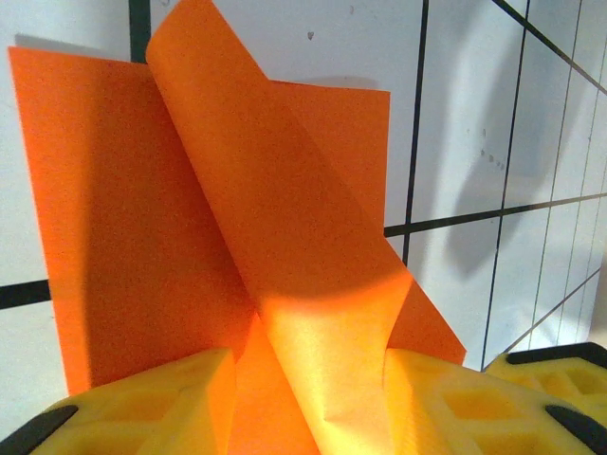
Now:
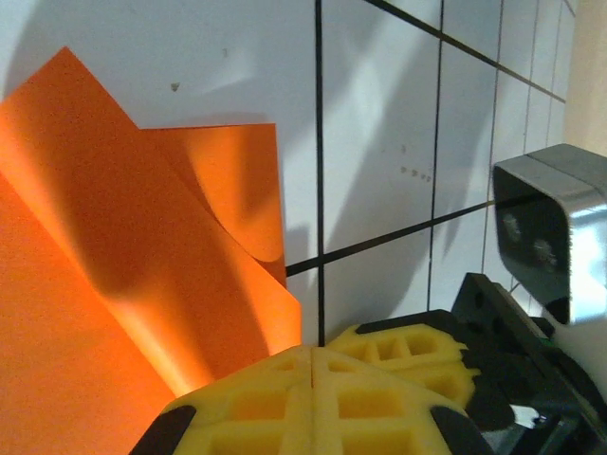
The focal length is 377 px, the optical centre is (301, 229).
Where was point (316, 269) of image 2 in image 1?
[402, 236]
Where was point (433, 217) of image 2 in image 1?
[503, 207]
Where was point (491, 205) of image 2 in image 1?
[553, 206]
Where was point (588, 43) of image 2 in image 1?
out of view
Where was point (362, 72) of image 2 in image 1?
[457, 49]
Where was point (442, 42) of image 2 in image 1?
[526, 30]
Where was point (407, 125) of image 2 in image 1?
[489, 109]
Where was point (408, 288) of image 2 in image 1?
[476, 275]
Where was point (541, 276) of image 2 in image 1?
moved
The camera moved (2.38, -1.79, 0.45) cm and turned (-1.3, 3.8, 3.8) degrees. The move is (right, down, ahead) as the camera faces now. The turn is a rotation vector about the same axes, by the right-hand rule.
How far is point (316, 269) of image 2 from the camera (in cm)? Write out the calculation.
Same point in image 1: (402, 236)
Lens distortion: small
Corrected for the turn = (402, 236) rotated by (1.3, -3.8, -3.8) degrees = (376, 222)
Disparity in x = 376 - 316 = 60 px
Pixels from centre = 376 - 301 = 75 px
Depth = (focal length * move right - pixels from centre * move ahead) / disparity = (377 * 2.38 - 75 * 0.45) / 60 = (897.26 - 33.75) / 60 = 863.51 / 60 = 14.4 cm
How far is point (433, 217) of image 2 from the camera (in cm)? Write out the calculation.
Same point in image 1: (503, 207)
Lens distortion: small
Corrected for the turn = (503, 207) rotated by (1.3, -3.8, -3.8) degrees = (470, 187)
Disparity in x = 470 - 433 = 37 px
Pixels from centre = 470 - 301 = 169 px
Depth = (focal length * move right - pixels from centre * move ahead) / disparity = (377 * 2.38 - 169 * 0.45) / 37 = (897.26 - 76.05) / 37 = 821.21 / 37 = 22.2 cm
